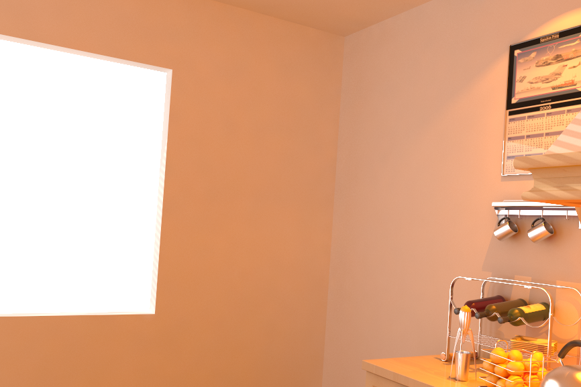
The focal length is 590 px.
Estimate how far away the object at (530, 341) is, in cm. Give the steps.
Edges: (510, 338), (557, 344)
True span: about 18.7 cm
Span in pixels = sqrt((557 - 510)^2 + (344 - 338)^2) = 47 px
Depth = focal length * true span / span in pixels = 590 * 18.7 / 47 = 234.7 cm
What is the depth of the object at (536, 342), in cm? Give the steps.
Edges: (510, 340), (557, 343)
True span: about 18.6 cm
Span in pixels = sqrt((557 - 510)^2 + (343 - 340)^2) = 47 px
Depth = focal length * true span / span in pixels = 590 * 18.6 / 47 = 233.5 cm
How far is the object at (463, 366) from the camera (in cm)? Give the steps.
Edges: (462, 350), (458, 381)
True span: about 11.7 cm
Span in pixels = sqrt((462 - 458)^2 + (381 - 350)^2) = 31 px
Depth = focal length * true span / span in pixels = 590 * 11.7 / 31 = 222.7 cm
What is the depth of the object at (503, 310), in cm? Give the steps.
Edges: (475, 316), (527, 302)
True span: about 22.7 cm
Span in pixels = sqrt((527 - 475)^2 + (316 - 302)^2) = 54 px
Depth = focal length * true span / span in pixels = 590 * 22.7 / 54 = 248.0 cm
